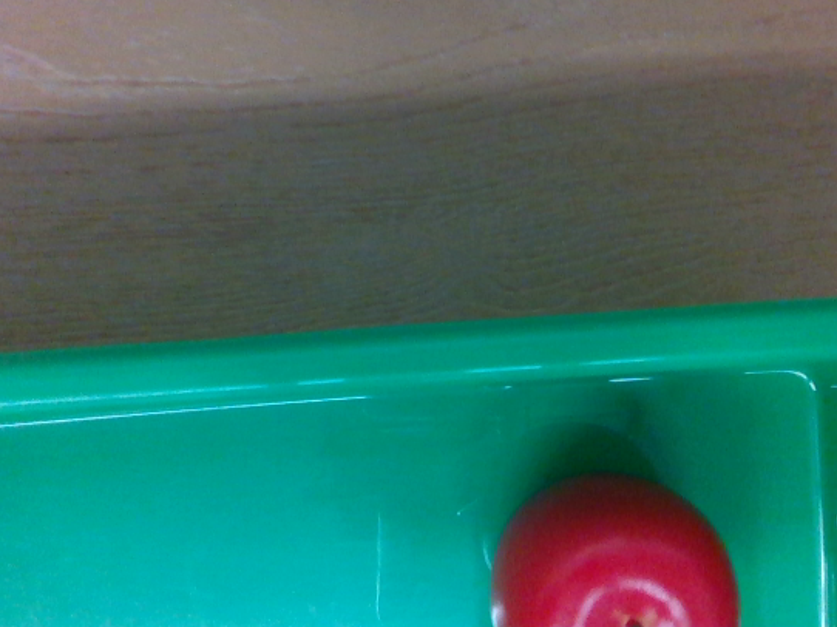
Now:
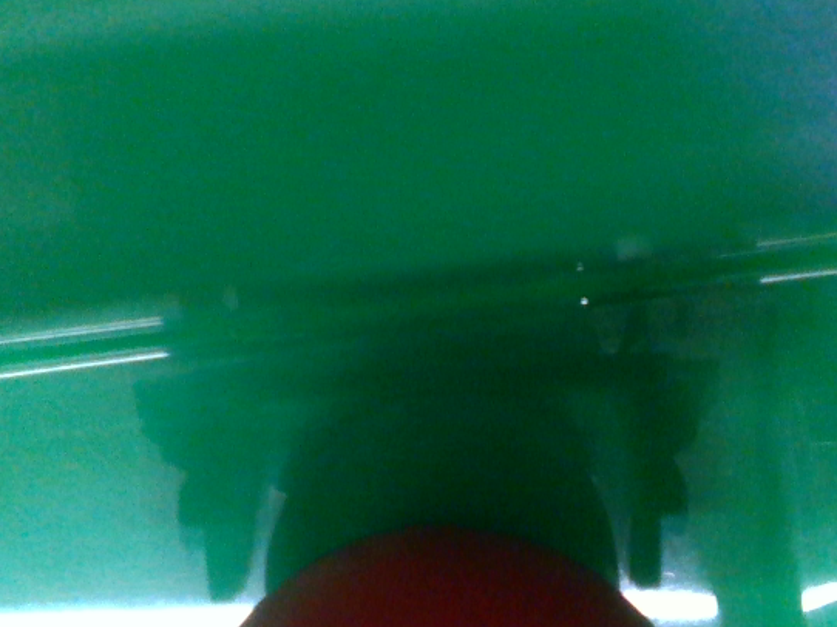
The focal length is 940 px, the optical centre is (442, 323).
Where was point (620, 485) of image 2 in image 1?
[674, 468]
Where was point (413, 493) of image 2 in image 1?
[573, 465]
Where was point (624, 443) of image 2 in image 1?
[677, 448]
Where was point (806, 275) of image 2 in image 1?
[767, 372]
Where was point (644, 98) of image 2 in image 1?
[694, 286]
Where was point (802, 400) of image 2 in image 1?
[763, 432]
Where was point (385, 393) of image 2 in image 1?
[563, 415]
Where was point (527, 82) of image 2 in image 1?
[641, 275]
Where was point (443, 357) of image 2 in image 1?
[593, 400]
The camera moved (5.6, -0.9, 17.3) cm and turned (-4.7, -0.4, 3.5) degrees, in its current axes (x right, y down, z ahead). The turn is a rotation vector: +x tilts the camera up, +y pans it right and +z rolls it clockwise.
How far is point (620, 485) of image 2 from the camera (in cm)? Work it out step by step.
Same point in image 1: (674, 468)
Lens distortion: small
Corrected for the turn = (674, 468) rotated by (4.7, 0.4, -3.5) degrees = (685, 376)
Disparity in y = 376 - 485 = -109 px
Pixels from centre = 376 - 323 = 53 px
Depth = (focal length · move down - pixels from centre · move ahead) / disparity = (940 · (-0.9) - 53 · 17.3) / (-109) = (-846 - 916.9) / (-109) = -1762.9 / (-109) = 16.2 cm
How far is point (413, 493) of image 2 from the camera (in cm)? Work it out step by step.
Same point in image 1: (573, 465)
Lens distortion: small
Corrected for the turn = (573, 465) rotated by (4.7, 0.4, -3.5) degrees = (585, 379)
Disparity in x = 585 - 413 = 172 px
Pixels from centre = 585 - 442 = 143 px
Depth = (focal length · move right - pixels from centre · move ahead) / disparity = (940 · 5.6 - 143 · 17.3) / 172 = (5264 - 2473.9) / 172 = 2790.1 / 172 = 16.2 cm
